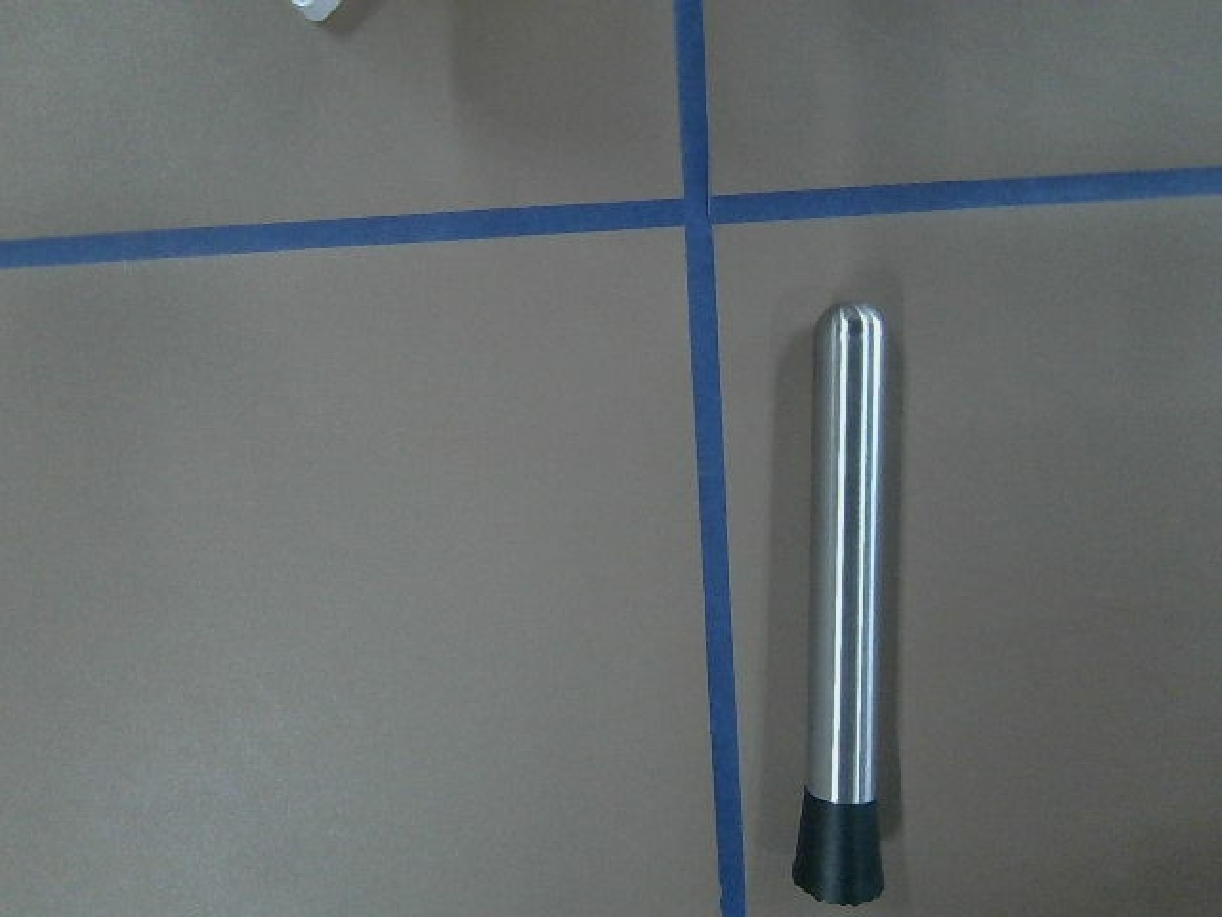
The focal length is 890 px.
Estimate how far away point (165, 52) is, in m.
0.310
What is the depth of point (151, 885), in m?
0.341
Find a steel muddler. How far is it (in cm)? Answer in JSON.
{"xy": [846, 610], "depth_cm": 31.2}
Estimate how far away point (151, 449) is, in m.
0.324
